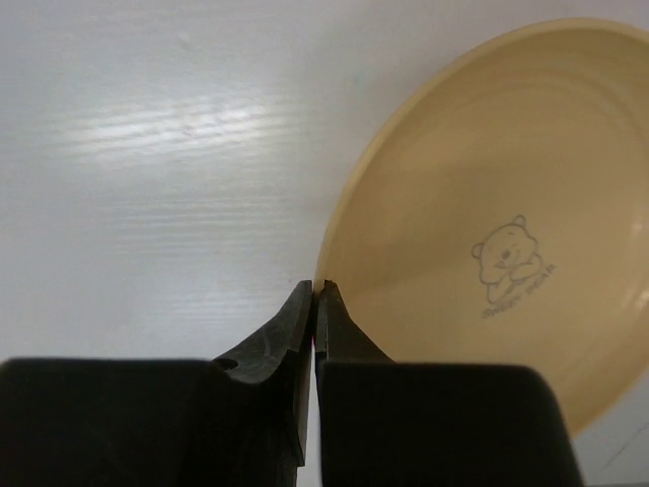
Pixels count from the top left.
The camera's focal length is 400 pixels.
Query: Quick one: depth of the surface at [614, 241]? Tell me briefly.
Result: Maybe 184 millimetres.
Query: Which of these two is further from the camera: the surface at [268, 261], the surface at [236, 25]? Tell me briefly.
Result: Probably the surface at [268, 261].
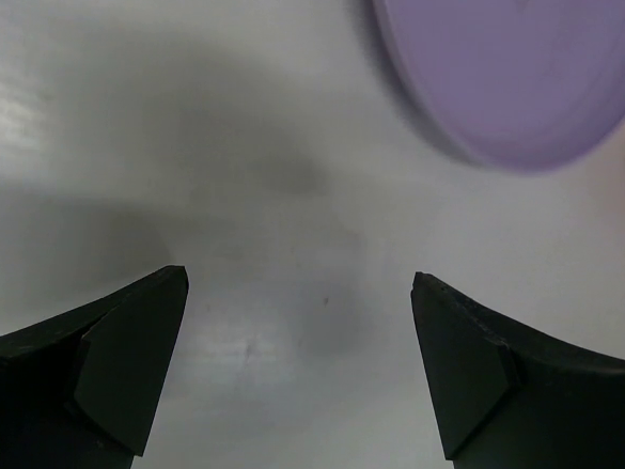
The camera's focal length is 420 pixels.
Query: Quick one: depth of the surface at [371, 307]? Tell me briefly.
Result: Maybe 207 millimetres.
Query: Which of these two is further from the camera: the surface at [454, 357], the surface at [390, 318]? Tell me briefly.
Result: Probably the surface at [390, 318].
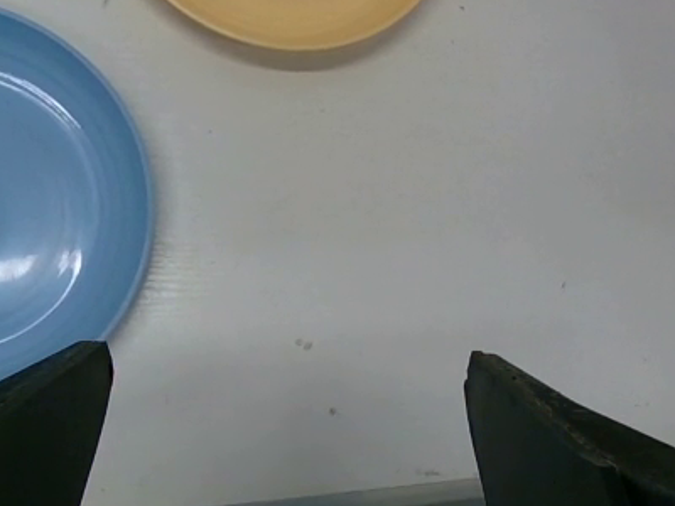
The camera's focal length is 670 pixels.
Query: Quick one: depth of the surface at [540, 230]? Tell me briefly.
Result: Maybe 405 millimetres.
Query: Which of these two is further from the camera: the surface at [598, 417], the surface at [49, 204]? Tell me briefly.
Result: Probably the surface at [49, 204].
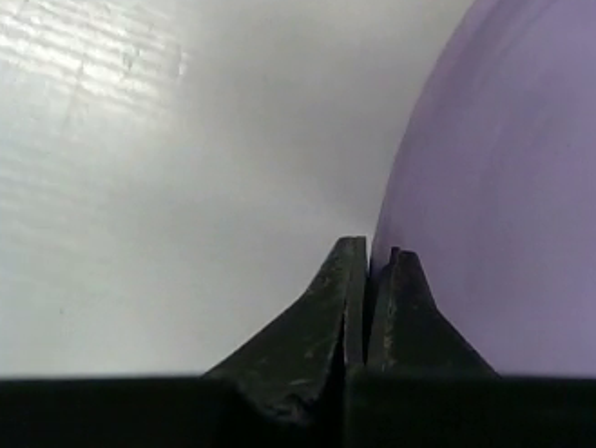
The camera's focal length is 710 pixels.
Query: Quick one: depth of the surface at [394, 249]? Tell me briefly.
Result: Maybe 138 millimetres.
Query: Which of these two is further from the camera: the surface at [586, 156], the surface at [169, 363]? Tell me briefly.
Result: Probably the surface at [169, 363].
